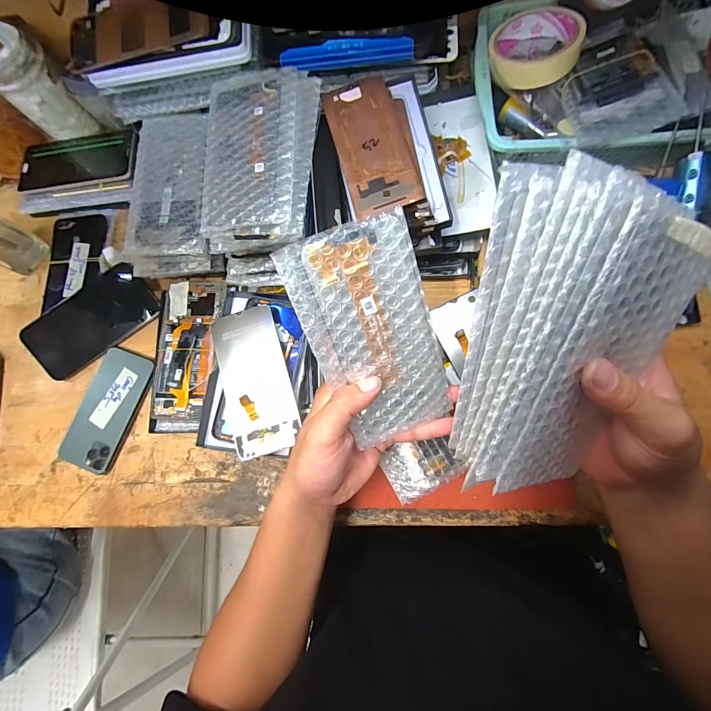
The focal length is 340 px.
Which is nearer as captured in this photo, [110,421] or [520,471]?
[520,471]

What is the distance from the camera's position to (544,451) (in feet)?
0.685

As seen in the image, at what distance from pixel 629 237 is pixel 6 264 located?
64.5 cm

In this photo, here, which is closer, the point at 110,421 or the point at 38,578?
the point at 110,421

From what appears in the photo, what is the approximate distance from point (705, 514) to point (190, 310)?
1.613ft

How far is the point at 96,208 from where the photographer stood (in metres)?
0.460

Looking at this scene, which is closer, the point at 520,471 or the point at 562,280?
the point at 562,280

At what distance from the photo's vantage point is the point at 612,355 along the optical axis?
20.0cm

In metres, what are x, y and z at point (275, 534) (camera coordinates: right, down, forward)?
(-0.066, 0.148, 0.283)

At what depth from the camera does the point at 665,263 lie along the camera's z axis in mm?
174

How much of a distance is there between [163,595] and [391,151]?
1.223m

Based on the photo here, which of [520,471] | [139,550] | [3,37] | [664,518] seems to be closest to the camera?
[520,471]

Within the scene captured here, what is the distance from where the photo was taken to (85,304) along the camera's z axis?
16.90 inches

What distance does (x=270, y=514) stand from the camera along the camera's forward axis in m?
0.285

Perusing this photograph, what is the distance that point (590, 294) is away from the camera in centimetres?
17.0

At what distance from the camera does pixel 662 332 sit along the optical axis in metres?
0.198

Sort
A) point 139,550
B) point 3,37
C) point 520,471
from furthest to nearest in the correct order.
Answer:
point 139,550, point 3,37, point 520,471

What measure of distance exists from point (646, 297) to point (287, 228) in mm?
269

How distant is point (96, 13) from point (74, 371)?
39.0cm

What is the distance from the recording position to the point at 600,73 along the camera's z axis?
0.343 meters

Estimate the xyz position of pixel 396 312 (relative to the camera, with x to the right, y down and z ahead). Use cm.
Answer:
(3.0, -3.1, 24.7)

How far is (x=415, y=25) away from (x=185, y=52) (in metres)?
0.229

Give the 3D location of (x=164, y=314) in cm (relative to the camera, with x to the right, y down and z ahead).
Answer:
(-22.7, -4.9, 40.9)
